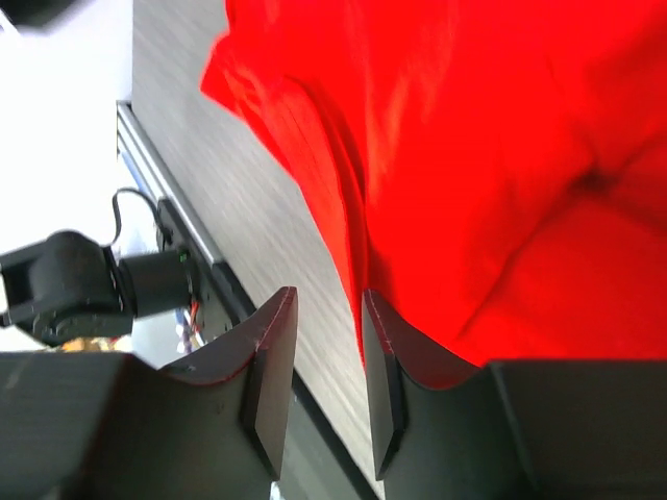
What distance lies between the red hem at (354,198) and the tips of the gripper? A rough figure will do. about 57 mm
